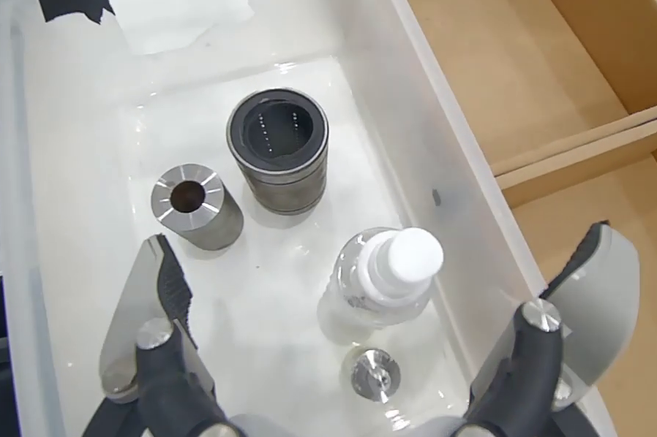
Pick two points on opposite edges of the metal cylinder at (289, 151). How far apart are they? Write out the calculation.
Physical size ≈ 4.7 cm
Edge pixels: (231, 151), (326, 151)
Size in the image = 326 - 231 = 95 px
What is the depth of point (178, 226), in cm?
18.0
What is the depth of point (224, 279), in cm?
22.3
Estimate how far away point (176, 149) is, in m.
0.24
